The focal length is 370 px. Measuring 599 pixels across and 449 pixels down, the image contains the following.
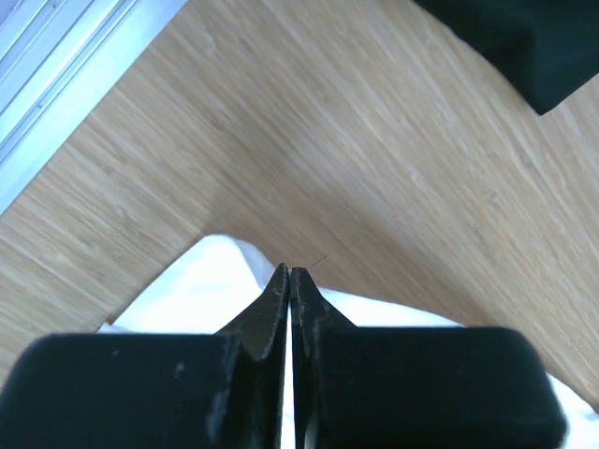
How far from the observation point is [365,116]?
244 millimetres

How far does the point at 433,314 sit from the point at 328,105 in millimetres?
195

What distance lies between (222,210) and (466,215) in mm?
183

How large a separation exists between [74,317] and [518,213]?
13.79 inches

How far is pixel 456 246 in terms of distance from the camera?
11.37 inches

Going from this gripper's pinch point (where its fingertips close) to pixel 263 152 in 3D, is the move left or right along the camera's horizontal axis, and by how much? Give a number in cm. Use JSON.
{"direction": "left", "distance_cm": 2.1}

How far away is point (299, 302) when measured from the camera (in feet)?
0.328

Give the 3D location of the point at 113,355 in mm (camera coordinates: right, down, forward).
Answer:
(-17, 11, 32)

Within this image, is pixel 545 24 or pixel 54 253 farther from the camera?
pixel 54 253

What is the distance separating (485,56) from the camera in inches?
9.15

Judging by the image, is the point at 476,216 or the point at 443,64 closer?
the point at 443,64

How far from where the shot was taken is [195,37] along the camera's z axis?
0.710 feet

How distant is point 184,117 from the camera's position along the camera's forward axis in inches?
9.13

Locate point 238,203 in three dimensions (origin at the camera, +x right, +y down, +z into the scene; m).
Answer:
(-0.043, -0.016, 0.256)

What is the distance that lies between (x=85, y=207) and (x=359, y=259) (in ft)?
0.649

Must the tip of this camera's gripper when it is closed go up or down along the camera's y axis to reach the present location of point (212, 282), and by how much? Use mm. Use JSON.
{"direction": "down", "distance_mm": 23}

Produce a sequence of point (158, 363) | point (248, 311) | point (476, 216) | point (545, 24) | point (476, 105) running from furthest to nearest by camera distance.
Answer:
point (476, 216) → point (476, 105) → point (545, 24) → point (248, 311) → point (158, 363)

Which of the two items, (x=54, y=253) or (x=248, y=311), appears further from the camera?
(x=54, y=253)

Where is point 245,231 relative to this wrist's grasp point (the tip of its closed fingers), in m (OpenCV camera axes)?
(-0.036, -0.015, 0.115)

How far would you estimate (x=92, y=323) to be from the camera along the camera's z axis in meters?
0.278

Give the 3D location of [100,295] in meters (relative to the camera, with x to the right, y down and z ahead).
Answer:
(-0.148, 0.051, 0.270)

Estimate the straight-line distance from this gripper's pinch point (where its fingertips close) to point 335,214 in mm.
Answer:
125

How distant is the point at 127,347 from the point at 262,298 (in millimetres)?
72

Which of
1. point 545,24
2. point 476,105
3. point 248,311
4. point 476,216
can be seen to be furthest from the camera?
point 476,216

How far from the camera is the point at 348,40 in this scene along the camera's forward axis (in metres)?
0.226

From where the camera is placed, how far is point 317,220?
0.878 feet

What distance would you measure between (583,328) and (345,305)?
0.760 feet
